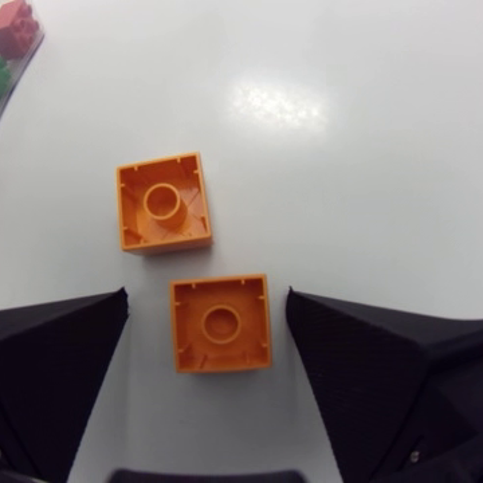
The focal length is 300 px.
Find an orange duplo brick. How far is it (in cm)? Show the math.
Pixel: (220, 306)
Opposite edges: (172, 327), (268, 321)
Apparent span = sqrt((268 - 172)**2 + (327 - 321)**2) = 96 px
Real span ~ 3.2 cm
Distance = focal length * real span / apparent span = 300 * 3.2 / 96 = 10.0 cm
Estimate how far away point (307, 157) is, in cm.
12.7
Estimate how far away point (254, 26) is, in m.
0.147
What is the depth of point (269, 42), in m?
0.143
